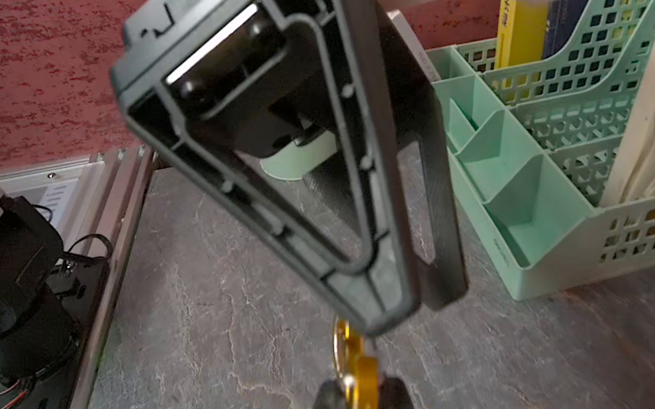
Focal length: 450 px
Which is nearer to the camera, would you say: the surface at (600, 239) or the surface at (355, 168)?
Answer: surface at (355, 168)
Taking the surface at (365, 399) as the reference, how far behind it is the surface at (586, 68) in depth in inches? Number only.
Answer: 18.6
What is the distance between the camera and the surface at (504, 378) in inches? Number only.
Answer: 14.8
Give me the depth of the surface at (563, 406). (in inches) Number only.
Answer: 14.0
